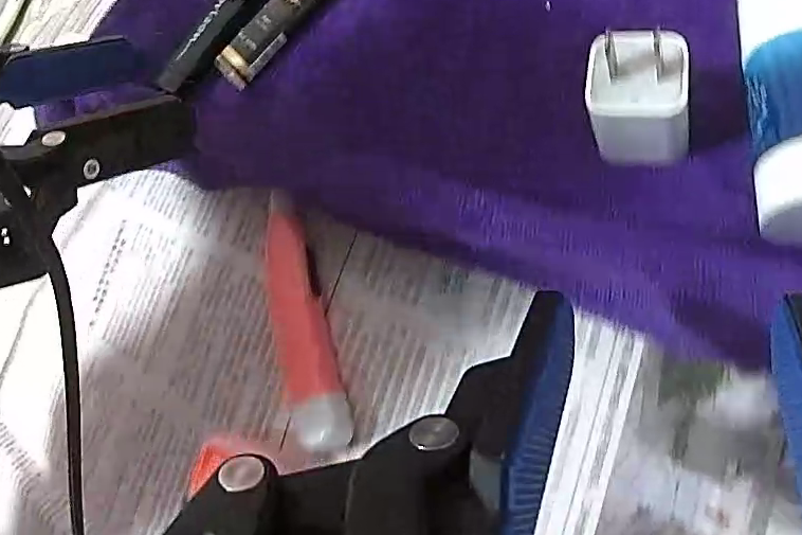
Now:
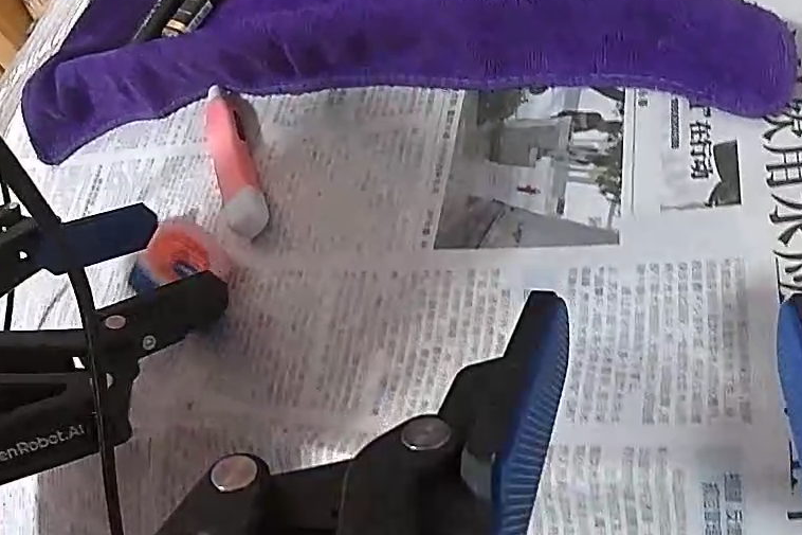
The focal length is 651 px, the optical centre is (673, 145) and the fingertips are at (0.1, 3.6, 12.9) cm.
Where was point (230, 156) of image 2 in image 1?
[302, 328]
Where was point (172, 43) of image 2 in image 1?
[227, 118]
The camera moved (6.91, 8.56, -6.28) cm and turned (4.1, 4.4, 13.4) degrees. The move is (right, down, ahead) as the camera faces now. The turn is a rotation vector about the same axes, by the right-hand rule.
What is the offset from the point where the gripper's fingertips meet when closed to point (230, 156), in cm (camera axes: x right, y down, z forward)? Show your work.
Same point in image 1: (302, 328)
Lens distortion: too large to triangulate
Depth by eye: about 21.1 cm
Right of the camera: about -17.3 cm
Down from the camera: about 0.4 cm
From the fingertips = (right, down, depth) - fingertips = (-17.3, 0.4, 21.1) - (0.1, 3.6, 12.9) = (-17.4, -3.2, 8.2) cm
Between the fingers? no
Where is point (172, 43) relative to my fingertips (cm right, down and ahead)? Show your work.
Same point in image 1: (227, 118)
Lens distortion: too large to triangulate
Depth by eye: about 21.8 cm
Right of the camera: about -21.7 cm
Down from the camera: about -4.4 cm
From the fingertips = (right, down, depth) - fingertips = (-21.7, -4.4, 21.8) - (0.1, 3.6, 12.9) = (-21.8, -8.0, 8.9) cm
Between the fingers? no
